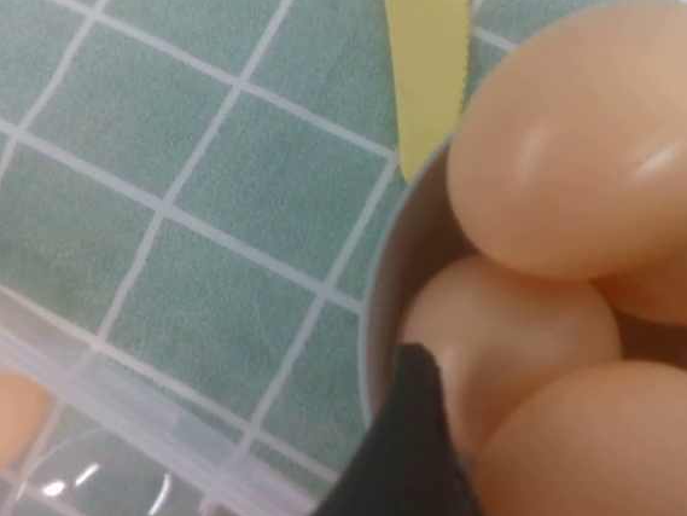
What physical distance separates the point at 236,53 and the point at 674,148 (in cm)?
11.6

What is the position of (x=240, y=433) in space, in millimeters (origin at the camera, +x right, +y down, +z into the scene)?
(-25, 42, 175)

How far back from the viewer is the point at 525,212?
0.390ft

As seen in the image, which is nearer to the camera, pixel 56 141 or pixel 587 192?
pixel 587 192

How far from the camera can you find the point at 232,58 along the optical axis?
0.617 feet

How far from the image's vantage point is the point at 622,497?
9.5 cm

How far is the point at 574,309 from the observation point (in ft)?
0.428

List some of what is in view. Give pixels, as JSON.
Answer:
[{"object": "bowl", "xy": [402, 261]}]

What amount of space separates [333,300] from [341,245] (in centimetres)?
1.3

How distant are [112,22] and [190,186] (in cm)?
5.0

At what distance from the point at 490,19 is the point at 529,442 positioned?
0.114 m

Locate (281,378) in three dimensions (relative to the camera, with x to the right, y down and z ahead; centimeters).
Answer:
(-1.5, 2.9, 17.6)

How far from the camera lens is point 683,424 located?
0.100 m

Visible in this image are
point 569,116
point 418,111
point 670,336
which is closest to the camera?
point 569,116

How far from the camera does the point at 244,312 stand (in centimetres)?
17.9

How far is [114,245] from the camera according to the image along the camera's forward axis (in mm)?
185

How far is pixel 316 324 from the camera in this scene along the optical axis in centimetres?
17.7

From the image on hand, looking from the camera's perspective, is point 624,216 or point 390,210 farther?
point 390,210
